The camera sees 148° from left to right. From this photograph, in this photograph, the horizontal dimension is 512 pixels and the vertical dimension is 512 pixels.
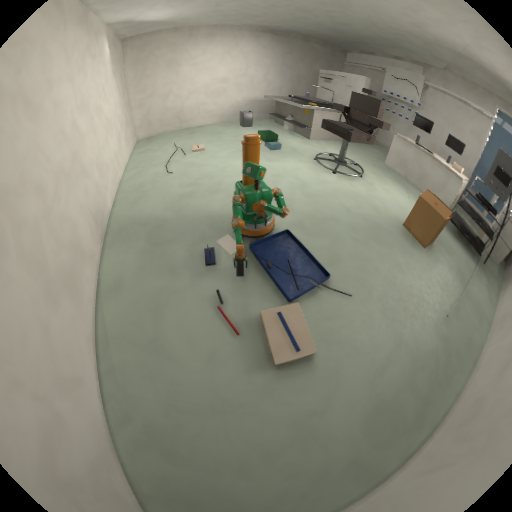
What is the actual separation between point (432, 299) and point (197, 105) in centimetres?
634.0

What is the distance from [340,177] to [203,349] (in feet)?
9.803

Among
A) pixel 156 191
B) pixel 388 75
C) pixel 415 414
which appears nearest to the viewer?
pixel 415 414

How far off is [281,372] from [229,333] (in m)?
0.438

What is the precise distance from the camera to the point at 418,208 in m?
1.833

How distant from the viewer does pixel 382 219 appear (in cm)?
217.5

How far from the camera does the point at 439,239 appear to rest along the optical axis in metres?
2.039

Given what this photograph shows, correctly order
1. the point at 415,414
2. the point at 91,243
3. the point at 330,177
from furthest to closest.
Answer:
the point at 330,177 → the point at 91,243 → the point at 415,414

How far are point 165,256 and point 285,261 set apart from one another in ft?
3.519

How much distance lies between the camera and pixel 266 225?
176.4cm

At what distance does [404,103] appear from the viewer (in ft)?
10.403

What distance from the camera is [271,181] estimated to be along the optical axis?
8.347 ft

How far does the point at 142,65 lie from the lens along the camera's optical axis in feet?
8.781

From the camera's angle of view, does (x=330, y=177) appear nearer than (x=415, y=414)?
No

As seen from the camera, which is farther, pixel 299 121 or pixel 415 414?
pixel 299 121

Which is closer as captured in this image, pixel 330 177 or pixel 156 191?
pixel 156 191

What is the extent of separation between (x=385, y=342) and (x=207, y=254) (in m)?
1.645

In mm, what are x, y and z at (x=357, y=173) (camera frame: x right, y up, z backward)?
(1750, 1422, -2917)

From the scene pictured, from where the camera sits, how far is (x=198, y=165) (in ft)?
9.345

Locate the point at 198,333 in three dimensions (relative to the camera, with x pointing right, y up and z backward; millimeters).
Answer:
(-397, -535, -1263)

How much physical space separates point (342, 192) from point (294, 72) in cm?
501.7

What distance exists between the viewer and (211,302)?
4.662ft

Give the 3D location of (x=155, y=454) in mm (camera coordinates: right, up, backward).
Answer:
(-629, -1243, -675)
